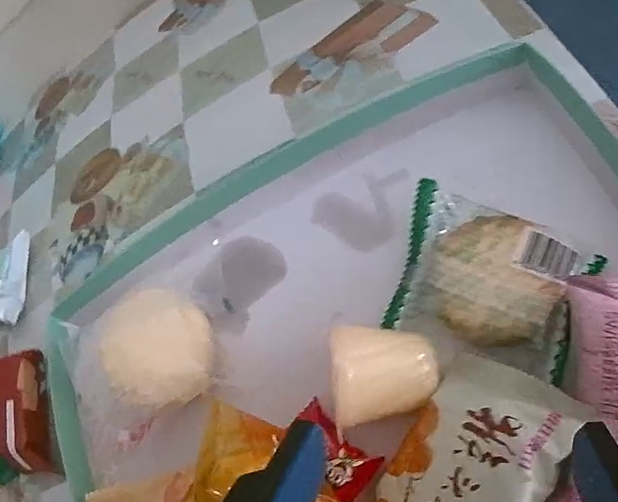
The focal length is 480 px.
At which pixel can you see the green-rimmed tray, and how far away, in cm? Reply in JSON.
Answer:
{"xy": [554, 83], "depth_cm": 18.7}

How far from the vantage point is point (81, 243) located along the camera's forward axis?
0.308m

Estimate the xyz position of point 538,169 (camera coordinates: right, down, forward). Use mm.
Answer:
(101, -39, 197)

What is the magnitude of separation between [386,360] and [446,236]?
5.5 cm

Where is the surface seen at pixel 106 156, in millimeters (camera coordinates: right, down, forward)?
(-155, -71, 334)

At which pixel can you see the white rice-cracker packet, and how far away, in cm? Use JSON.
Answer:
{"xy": [482, 485], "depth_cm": 13.3}

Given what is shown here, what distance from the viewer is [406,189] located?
0.717ft

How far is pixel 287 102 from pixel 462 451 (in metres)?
0.212

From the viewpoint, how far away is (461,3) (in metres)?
0.258

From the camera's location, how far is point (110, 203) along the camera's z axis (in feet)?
1.016

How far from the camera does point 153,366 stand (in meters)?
0.193

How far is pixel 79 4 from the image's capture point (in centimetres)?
40.2

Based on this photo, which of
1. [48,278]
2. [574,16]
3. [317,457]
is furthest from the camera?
[48,278]

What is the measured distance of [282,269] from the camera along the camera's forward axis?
0.229 m

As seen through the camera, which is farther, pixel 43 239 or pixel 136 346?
pixel 43 239

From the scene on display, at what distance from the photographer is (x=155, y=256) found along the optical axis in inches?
9.74

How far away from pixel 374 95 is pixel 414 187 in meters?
0.067

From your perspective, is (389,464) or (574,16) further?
(574,16)

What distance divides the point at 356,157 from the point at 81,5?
37.4 centimetres
